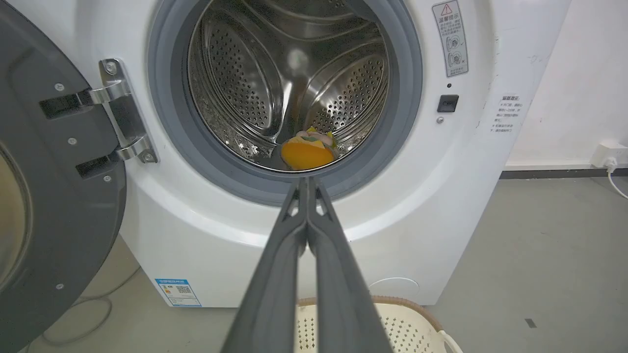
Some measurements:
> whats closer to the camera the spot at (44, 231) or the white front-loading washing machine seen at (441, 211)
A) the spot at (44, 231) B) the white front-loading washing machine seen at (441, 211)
A)
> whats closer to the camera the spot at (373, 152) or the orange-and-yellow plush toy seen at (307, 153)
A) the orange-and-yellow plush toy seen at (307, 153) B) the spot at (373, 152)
B)
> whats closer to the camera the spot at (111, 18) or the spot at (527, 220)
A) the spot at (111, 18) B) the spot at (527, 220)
A)
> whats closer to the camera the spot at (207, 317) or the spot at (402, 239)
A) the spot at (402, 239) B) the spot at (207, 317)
A)
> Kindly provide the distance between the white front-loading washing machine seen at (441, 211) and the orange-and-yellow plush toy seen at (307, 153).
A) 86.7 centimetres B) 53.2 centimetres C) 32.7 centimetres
C)
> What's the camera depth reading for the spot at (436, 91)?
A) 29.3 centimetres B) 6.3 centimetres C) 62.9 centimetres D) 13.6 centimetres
A)
